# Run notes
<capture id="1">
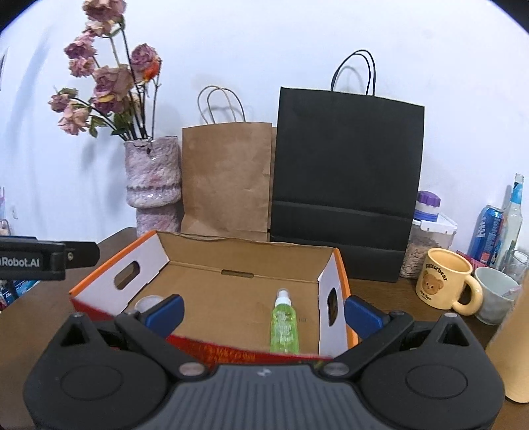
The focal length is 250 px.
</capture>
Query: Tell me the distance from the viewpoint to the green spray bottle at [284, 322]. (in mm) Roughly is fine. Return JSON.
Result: {"estimate_mm": 286}
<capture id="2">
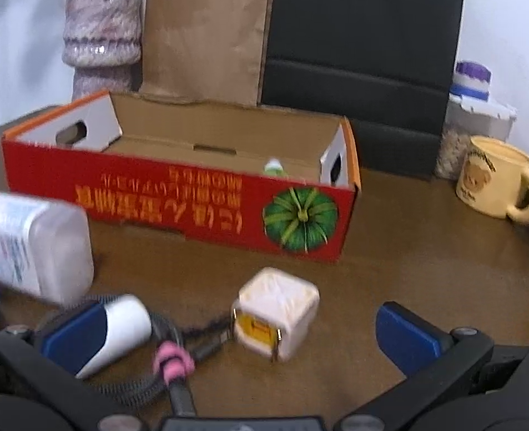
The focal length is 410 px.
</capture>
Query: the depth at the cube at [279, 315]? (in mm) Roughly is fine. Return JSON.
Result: {"estimate_mm": 234}
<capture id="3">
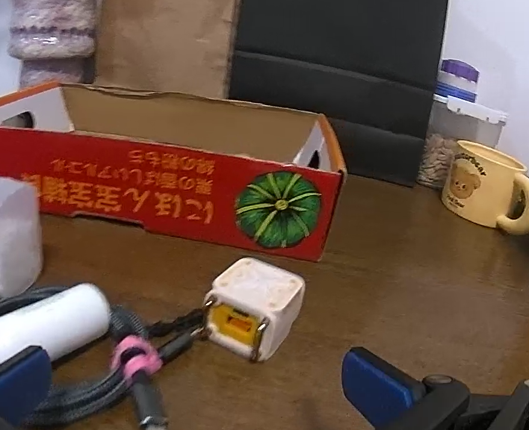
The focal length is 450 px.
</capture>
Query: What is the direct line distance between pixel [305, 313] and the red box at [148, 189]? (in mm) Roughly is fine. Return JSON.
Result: {"estimate_mm": 142}
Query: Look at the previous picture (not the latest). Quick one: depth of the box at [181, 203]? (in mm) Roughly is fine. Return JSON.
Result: {"estimate_mm": 338}
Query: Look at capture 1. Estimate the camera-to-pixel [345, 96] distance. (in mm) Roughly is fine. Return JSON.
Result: {"estimate_mm": 343}
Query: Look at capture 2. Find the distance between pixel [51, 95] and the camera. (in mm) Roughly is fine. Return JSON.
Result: {"estimate_mm": 757}
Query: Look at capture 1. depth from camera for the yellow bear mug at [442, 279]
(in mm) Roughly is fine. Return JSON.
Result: {"estimate_mm": 326}
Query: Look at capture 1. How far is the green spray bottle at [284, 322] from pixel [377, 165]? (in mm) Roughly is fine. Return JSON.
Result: {"estimate_mm": 288}
